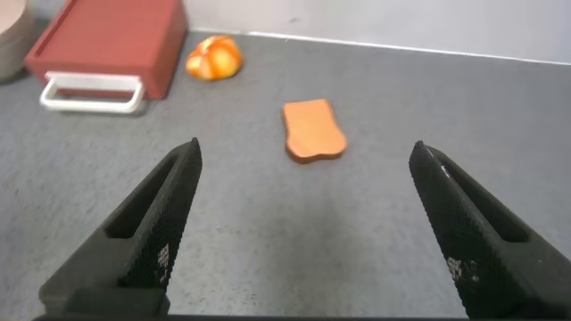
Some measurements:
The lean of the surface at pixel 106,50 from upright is 89°.
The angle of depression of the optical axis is 59°.
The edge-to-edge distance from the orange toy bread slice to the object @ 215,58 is 4.8 in.
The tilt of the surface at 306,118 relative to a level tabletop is 0°.
